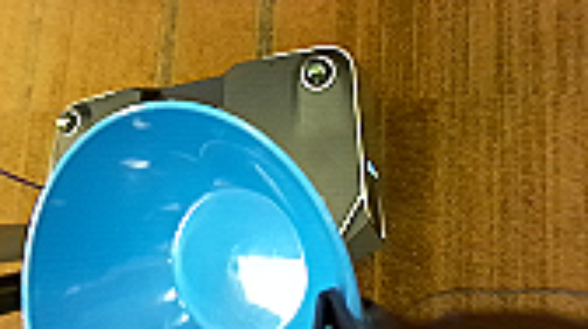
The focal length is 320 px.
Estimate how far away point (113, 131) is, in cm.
15.6
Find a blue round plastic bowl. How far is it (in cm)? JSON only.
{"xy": [183, 239], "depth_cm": 19.8}
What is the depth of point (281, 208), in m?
0.170
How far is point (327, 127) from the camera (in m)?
0.457
